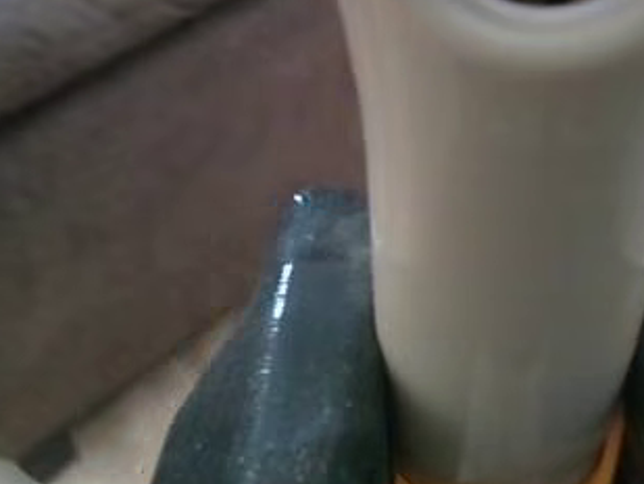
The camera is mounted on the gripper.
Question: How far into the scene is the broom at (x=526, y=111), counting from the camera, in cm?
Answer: 6.5

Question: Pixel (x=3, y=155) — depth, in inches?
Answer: 32.1

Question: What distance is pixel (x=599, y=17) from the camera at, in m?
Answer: 0.061

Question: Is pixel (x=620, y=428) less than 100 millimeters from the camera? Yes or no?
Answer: yes

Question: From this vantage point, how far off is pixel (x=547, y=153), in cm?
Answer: 6.7

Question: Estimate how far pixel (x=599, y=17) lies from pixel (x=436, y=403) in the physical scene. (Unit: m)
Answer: 0.032

